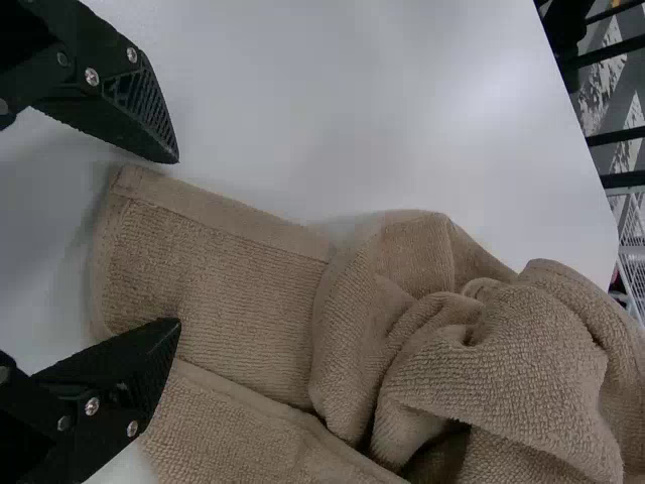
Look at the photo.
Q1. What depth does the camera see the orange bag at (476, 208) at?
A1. Orange bag not visible

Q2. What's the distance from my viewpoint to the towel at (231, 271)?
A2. 205 millimetres

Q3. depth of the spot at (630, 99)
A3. 3457 millimetres

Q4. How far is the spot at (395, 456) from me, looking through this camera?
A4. 197 millimetres

